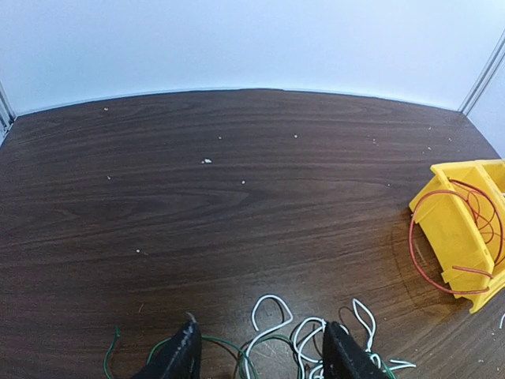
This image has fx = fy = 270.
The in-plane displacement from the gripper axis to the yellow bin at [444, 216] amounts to 221 mm right and 45 mm down.
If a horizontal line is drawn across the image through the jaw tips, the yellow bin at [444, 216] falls above it.
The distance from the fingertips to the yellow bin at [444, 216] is 284 mm.
